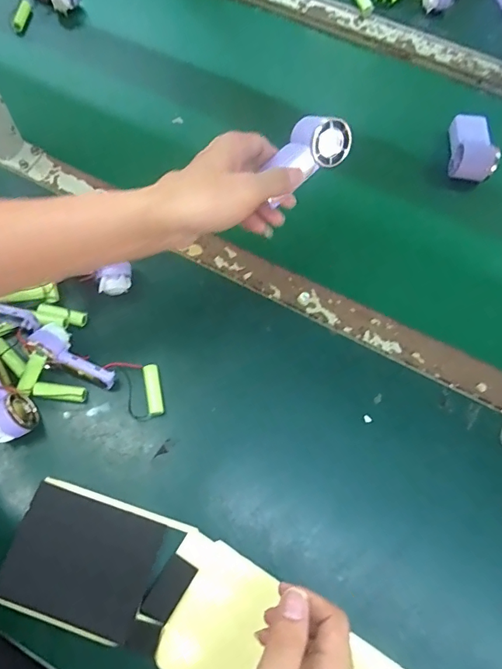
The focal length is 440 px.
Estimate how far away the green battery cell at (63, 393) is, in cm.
43.6
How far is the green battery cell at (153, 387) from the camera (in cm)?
44.2
